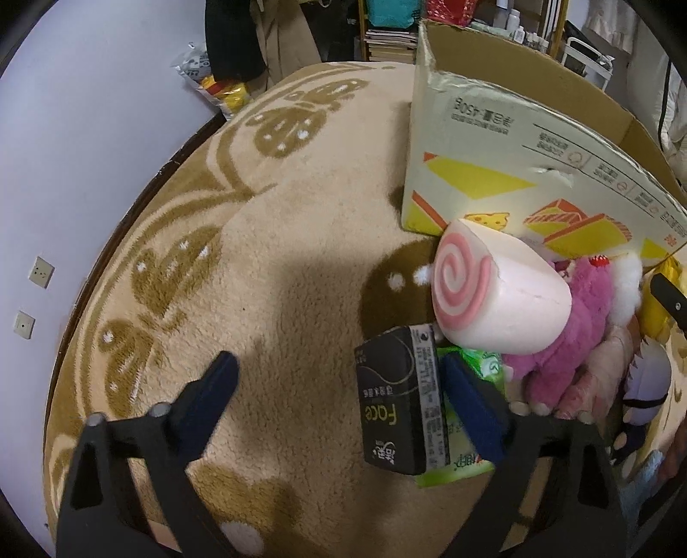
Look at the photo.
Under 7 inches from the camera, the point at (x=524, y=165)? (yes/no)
yes
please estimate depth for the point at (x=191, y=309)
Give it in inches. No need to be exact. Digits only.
7
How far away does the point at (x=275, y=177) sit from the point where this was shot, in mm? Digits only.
220
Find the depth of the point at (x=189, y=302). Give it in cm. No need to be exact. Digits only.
17
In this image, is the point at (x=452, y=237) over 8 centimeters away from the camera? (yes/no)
yes
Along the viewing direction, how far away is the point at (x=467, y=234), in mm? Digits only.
120
